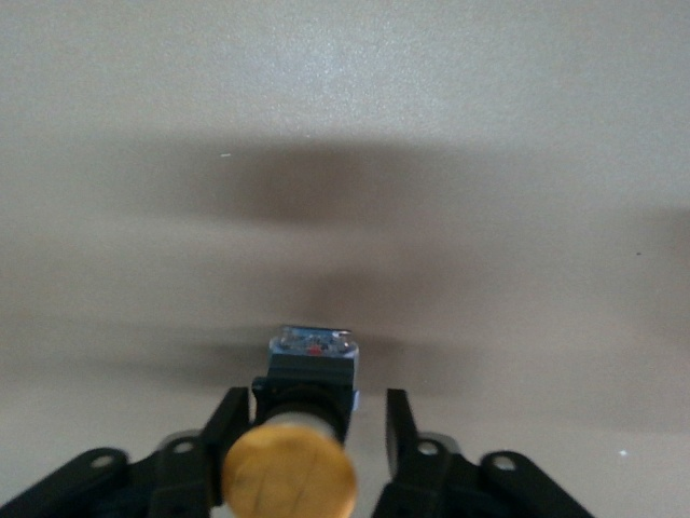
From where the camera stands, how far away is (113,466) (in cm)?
10.5

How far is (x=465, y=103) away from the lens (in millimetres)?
159

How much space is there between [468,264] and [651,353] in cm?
9.9

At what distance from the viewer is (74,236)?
0.173 m

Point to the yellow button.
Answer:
(289, 473)

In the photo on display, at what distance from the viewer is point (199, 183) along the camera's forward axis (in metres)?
0.167

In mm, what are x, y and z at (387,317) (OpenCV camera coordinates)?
(18, 25, 184)

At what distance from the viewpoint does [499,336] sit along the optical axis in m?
0.187

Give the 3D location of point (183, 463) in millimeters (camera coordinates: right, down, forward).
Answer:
(-43, 53, 109)

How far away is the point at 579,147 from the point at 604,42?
0.038 metres

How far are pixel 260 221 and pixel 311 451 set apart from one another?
9.5cm

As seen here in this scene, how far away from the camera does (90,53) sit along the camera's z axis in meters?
0.153

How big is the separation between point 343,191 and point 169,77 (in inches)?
3.07

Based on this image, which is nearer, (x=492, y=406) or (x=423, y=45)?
(x=423, y=45)

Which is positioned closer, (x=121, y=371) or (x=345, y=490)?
(x=345, y=490)

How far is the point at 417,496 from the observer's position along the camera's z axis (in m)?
0.090

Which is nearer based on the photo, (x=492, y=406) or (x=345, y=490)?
(x=345, y=490)

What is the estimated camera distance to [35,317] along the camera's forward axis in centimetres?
18.3
